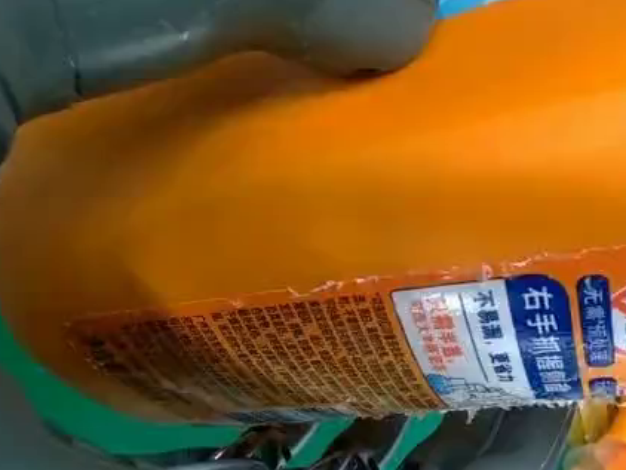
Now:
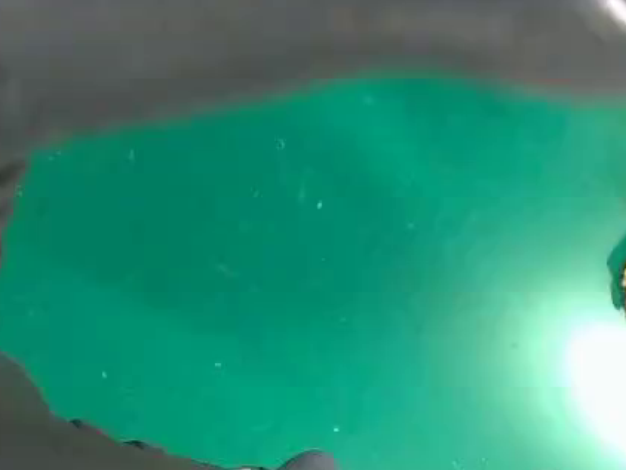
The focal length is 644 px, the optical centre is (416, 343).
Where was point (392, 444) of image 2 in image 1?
out of view
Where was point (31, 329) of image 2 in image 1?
out of view
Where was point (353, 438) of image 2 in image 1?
out of view
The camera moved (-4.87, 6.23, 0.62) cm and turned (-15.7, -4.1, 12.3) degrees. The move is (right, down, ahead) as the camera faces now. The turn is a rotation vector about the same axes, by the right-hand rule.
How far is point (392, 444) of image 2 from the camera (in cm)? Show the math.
Match in image 1: out of view, so can't triangulate
Estimated depth ≈ 34.6 cm
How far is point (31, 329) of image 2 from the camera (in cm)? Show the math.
Match in image 1: out of view, so can't triangulate
Estimated depth ≈ 21.1 cm
